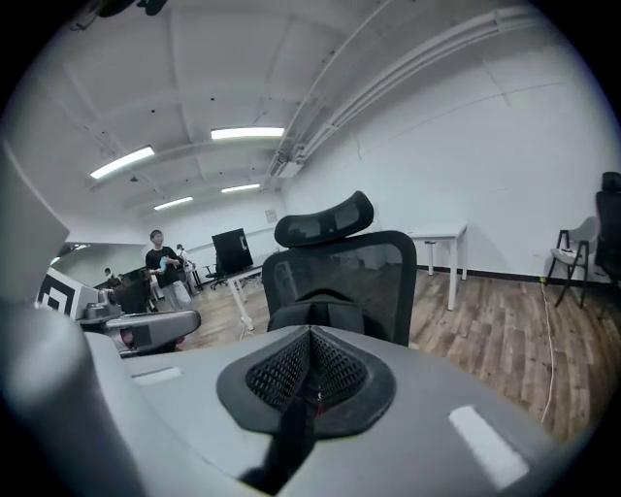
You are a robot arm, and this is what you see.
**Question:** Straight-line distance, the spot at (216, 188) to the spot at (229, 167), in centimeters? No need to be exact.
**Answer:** 106 centimeters

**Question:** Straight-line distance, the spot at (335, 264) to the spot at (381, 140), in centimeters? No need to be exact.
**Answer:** 272 centimeters

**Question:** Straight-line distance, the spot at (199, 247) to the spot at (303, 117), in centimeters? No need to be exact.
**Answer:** 512 centimeters

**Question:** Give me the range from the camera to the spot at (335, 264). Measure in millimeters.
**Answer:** 471 millimeters

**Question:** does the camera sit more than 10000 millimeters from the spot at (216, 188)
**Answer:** no

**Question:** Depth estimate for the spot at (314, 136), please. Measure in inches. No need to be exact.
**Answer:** 99 inches

